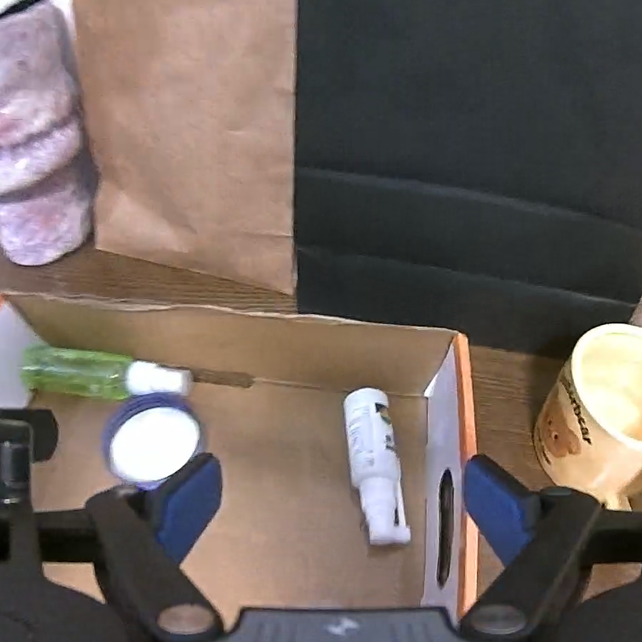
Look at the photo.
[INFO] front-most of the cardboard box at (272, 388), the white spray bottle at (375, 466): the white spray bottle
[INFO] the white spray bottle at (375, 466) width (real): 30 mm
